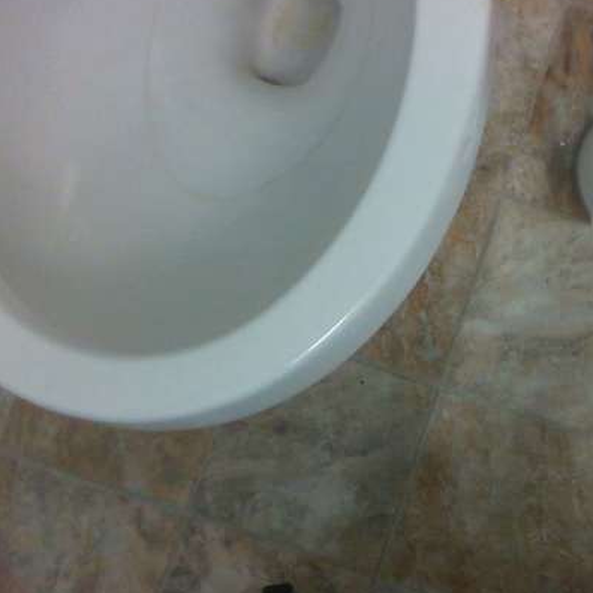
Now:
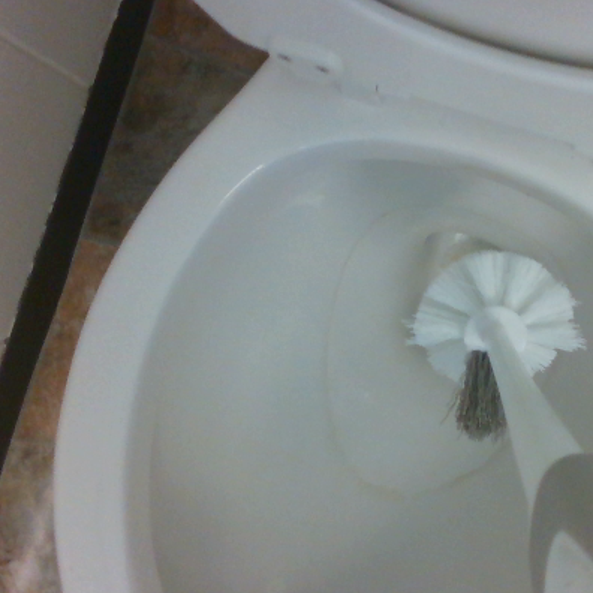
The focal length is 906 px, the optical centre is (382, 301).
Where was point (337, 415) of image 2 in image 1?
[156, 124]
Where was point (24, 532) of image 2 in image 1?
out of view
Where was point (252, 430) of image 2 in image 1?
[64, 115]
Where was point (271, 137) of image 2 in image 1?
out of view
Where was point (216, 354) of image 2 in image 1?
[21, 23]
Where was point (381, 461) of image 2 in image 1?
[197, 168]
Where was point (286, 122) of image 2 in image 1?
out of view
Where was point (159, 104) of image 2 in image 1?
out of view
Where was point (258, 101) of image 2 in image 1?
out of view
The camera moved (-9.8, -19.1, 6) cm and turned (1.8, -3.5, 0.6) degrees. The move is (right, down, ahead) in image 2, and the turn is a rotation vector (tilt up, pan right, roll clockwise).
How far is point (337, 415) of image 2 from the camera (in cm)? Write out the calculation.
Same point in image 1: (156, 124)
Lens distortion: small
With the camera's turn undone = (156, 124) rotated by (-1.8, 3.5, -0.6) degrees = (213, 158)
Disparity in y = 158 - 415 = -257 px
Pixels from centre = 158 - 301 = -143 px
Depth = (focal length × move down - pixels from centre × move ahead) / disparity = (906 × (-19.1) - (-143) × 6) / (-257) = (-17304.6 - (-858)) / (-257) = -16446.6 / (-257) = 64.0 cm
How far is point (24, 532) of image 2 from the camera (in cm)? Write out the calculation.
Same point in image 1: out of view, so can't triangulate
Estimated depth ≈ 85.6 cm
